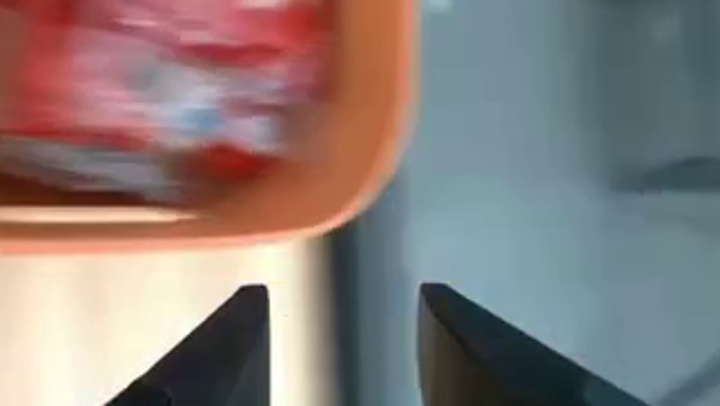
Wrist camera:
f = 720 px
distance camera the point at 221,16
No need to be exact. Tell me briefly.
20 cm from the camera.
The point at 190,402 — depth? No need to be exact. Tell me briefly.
Close to 7 cm.
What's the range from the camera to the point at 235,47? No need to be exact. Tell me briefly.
About 21 cm from the camera.
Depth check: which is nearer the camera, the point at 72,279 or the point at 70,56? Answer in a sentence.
Pretty sure it's the point at 70,56.
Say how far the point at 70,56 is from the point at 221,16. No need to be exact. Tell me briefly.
Roughly 5 cm.
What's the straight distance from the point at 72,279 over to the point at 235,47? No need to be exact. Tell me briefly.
Around 13 cm, point to point.
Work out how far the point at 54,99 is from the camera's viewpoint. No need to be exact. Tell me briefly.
17 cm or so.
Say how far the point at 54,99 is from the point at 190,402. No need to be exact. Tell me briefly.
Roughly 12 cm in a straight line.
